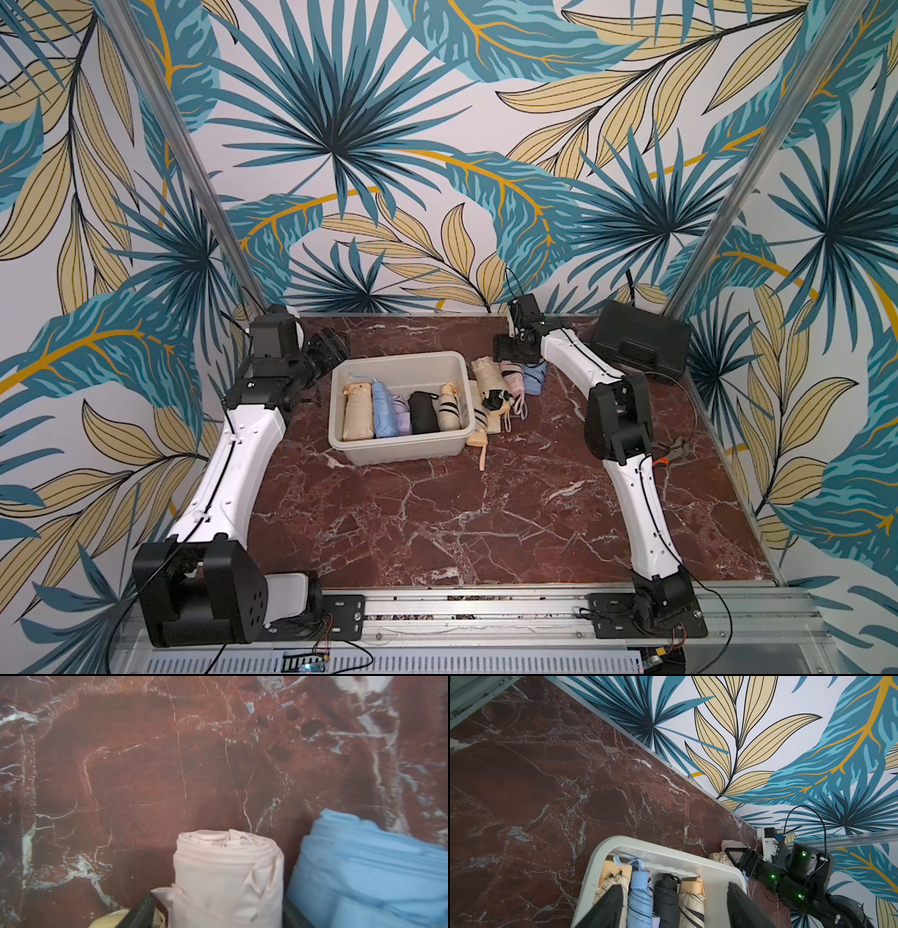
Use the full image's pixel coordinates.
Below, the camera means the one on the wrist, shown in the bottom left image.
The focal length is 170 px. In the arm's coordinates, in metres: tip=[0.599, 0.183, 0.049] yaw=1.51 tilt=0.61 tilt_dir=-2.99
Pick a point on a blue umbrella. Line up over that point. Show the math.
Blue umbrella: at (365, 877)
Spot straight below the gripper: (219, 885)
Offset right in the picture ~ 0.068 m
Offset up in the picture ~ 0.019 m
Picture right, in the arm's axes = (cos(yaw), sin(yaw)) = (cos(1.51), sin(1.51)) = (0.061, 0.998)
Picture up, in the arm's axes = (-sin(yaw), cos(yaw)) = (-0.998, 0.061)
Move = offset right * picture right + offset up * picture up = 0.068 * (0.061, 0.998) + 0.019 * (-0.998, 0.061) = (-0.015, 0.069) m
New position = tip + move = (0.599, 0.183) + (-0.015, 0.069) = (0.584, 0.252) m
Distance to move = sqrt((-0.015)**2 + 0.069**2) = 0.071 m
Lined up already (within 0.02 m)? 0.071 >= 0.02, so no
